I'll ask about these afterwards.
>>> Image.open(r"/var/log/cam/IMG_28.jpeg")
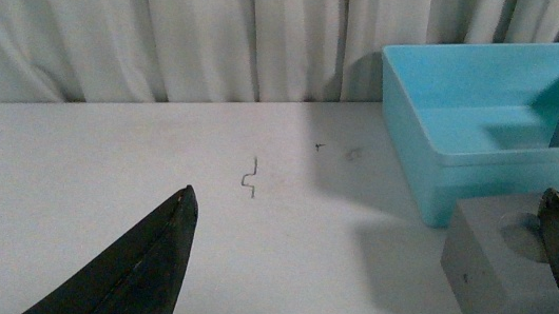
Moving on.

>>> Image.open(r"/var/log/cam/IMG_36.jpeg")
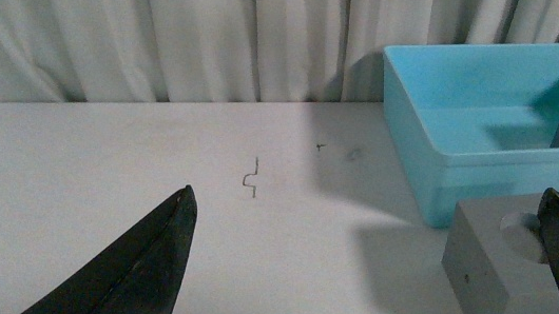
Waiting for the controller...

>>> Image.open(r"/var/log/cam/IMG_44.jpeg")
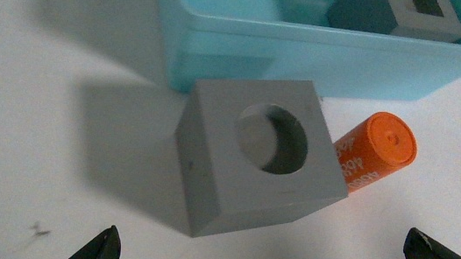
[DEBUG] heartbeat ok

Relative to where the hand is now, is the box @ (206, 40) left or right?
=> Left
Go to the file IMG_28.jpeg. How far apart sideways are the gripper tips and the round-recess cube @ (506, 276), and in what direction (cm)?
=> Right by 11.7 cm
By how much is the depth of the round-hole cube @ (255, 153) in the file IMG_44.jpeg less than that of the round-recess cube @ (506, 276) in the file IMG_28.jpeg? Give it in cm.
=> 5.6 cm
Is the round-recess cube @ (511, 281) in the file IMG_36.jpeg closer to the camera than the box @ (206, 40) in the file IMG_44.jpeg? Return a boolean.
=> False
